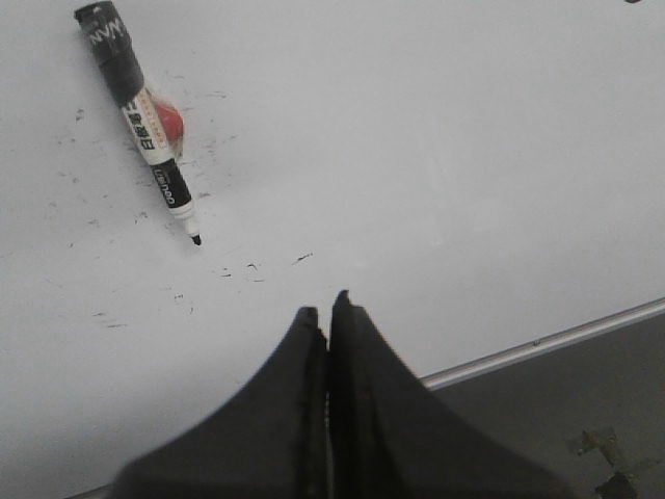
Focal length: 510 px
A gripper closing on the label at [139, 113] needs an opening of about 0.6 in.
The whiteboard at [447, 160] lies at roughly 13.7 in from the camera.
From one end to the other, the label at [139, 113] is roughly 1.4 in.
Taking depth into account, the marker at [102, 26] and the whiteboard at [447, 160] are 8.7 in apart.
